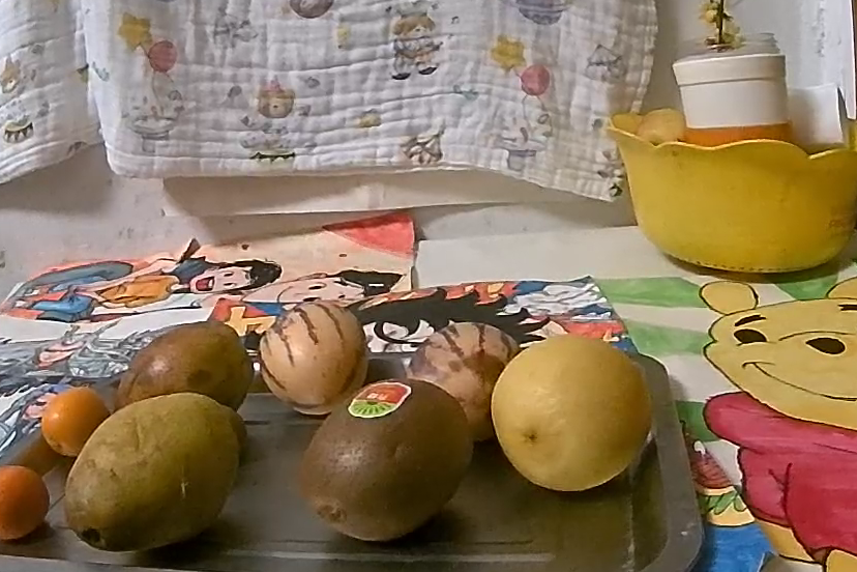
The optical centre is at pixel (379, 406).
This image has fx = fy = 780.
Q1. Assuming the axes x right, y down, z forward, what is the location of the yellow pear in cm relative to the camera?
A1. 6.6, 0.4, 25.1

